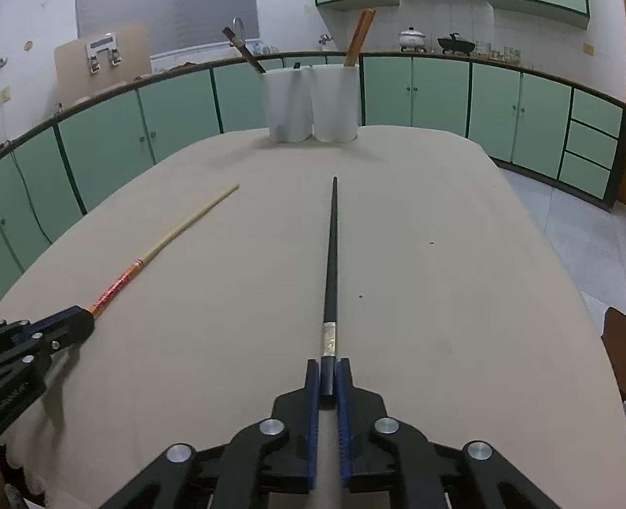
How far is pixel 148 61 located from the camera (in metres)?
1.273

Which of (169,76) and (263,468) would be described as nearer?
(263,468)

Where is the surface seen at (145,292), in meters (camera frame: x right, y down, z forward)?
(-0.120, 0.024, 0.190)

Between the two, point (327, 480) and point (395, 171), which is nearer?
point (327, 480)

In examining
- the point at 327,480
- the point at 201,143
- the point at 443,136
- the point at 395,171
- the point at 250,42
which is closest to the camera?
the point at 327,480

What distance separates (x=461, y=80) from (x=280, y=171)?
2091mm

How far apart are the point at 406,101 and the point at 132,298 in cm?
247.0

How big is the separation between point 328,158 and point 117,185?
1370 mm

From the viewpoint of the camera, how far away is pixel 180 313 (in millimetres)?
169

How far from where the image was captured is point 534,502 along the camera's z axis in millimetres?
36

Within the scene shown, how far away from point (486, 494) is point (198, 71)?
71.38 inches

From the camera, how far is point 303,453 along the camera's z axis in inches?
2.70

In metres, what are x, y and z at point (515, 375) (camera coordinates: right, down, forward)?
(0.095, 0.054, 0.110)

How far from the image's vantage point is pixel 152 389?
0.409 feet

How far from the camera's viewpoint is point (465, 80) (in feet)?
5.539

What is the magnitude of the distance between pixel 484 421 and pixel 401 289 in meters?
0.088

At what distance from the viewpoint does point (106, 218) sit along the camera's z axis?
33.0 cm

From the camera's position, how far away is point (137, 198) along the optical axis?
36.4cm

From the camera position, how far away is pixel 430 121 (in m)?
2.066

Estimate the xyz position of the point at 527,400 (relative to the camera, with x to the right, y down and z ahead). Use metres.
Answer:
(0.096, 0.062, 0.098)

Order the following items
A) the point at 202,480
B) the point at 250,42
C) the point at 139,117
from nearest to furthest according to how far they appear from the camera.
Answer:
the point at 202,480, the point at 139,117, the point at 250,42

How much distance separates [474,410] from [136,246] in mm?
286
